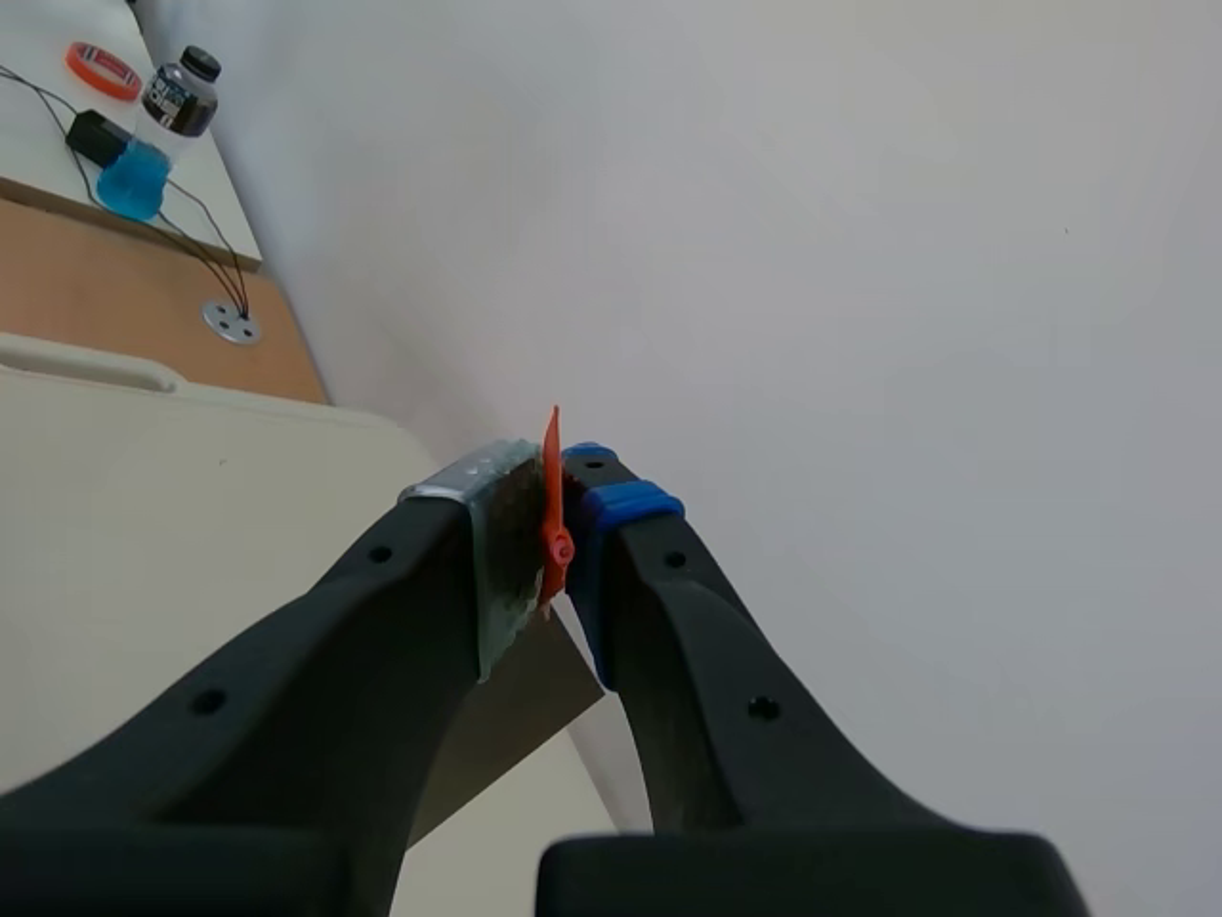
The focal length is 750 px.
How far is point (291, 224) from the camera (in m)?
1.058
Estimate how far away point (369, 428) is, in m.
0.640
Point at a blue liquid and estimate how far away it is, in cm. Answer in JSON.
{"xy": [134, 180], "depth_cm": 90.1}
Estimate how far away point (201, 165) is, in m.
1.092
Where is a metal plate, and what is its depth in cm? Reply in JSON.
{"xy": [222, 316], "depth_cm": 94.3}
